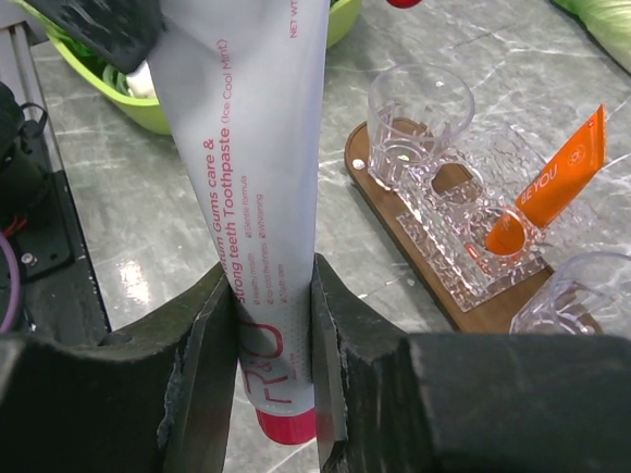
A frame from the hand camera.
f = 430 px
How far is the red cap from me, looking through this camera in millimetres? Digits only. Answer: 149
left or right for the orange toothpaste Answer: right
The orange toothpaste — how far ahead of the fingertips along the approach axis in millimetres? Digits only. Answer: 103
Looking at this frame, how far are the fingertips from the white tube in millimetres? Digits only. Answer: 78
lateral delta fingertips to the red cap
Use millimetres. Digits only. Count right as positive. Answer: 3
